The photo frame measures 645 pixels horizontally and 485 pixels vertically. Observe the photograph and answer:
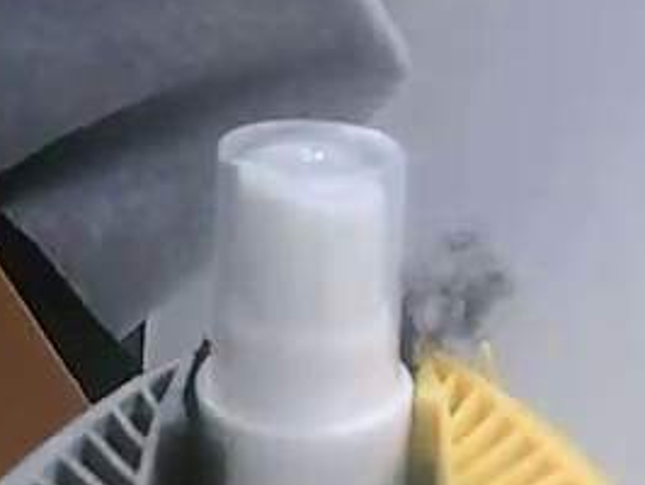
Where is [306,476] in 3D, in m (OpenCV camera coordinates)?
(-0.002, 0.025, 0.116)

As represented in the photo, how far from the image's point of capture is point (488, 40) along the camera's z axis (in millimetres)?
933

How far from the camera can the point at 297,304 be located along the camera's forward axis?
0.367ft

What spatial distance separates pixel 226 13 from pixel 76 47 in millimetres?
77

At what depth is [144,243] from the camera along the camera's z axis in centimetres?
58.3

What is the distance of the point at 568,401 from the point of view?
83.5 centimetres

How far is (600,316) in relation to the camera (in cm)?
83.3

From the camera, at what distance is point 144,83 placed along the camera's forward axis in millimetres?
539

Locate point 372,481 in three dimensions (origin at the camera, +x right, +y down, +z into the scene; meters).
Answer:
(0.005, 0.026, 0.118)

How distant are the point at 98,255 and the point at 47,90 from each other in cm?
9.2

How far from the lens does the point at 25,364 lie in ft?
1.401

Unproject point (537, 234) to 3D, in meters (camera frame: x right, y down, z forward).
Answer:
(0.171, -0.007, 0.872)

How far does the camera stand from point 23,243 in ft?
1.822

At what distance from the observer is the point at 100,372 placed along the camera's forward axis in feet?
1.862
